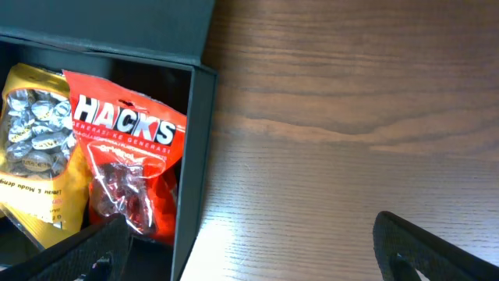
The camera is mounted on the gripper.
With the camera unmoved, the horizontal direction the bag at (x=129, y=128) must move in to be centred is right.
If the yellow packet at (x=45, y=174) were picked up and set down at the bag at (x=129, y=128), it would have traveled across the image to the right.
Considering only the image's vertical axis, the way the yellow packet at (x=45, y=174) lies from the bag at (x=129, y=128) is down.
